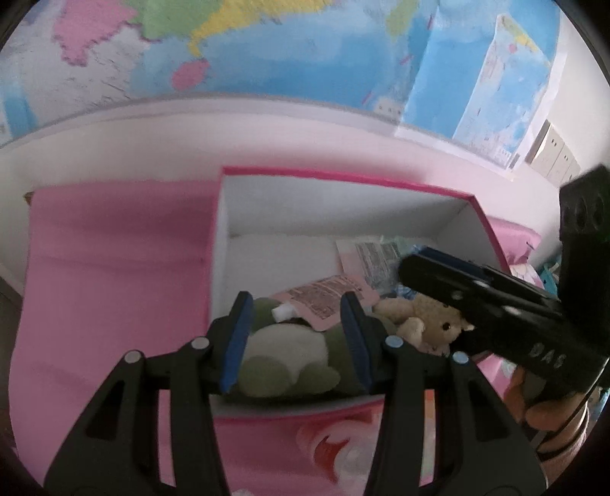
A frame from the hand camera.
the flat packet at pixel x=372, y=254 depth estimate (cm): 25
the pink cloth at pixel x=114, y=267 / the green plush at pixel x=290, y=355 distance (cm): 22
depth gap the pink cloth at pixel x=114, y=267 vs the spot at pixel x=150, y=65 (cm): 8
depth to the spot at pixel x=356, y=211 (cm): 23
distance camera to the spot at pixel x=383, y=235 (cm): 27
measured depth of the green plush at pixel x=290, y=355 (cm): 13
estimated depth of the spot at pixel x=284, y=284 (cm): 22
